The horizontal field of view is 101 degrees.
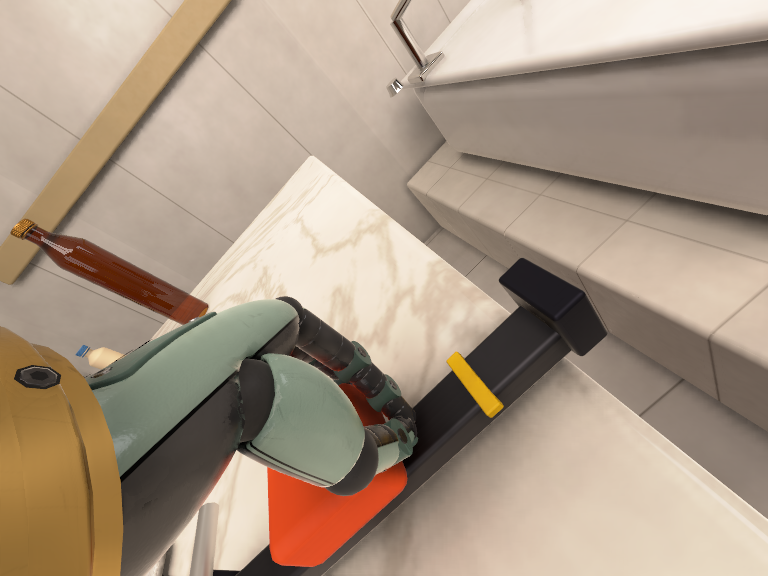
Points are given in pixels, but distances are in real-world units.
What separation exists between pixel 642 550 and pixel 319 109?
171.7 centimetres

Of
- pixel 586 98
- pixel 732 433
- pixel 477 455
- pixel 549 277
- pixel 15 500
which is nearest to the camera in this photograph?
pixel 15 500

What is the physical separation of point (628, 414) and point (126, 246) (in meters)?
1.908

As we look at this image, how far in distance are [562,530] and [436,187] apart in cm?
154.7

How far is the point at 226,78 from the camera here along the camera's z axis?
1.332 meters

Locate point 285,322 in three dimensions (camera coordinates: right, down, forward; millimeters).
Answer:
(-31, 11, 99)

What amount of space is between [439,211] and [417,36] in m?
0.809

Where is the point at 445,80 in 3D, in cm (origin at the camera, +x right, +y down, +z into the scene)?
(20.3, -68.4, 104.7)

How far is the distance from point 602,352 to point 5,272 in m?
2.352

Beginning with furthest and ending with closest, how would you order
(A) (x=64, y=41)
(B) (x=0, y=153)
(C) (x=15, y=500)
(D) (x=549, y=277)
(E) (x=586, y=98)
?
(B) (x=0, y=153) > (A) (x=64, y=41) > (E) (x=586, y=98) > (D) (x=549, y=277) > (C) (x=15, y=500)

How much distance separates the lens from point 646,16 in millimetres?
525

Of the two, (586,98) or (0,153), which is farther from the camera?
(0,153)

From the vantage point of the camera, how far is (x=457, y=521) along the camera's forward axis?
142 millimetres

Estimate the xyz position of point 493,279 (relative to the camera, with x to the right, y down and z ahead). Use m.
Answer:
(0.516, -0.040, 1.497)

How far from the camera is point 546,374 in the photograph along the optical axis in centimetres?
15.1

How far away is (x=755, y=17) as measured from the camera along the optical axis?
0.393 metres

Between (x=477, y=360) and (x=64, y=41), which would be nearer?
(x=477, y=360)

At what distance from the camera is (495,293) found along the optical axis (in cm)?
144.5

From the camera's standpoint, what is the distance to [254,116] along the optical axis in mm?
1425

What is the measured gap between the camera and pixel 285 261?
1.638 ft

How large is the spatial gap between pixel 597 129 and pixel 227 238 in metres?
1.575

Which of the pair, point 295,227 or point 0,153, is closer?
point 295,227

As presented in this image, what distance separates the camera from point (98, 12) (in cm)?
113.1
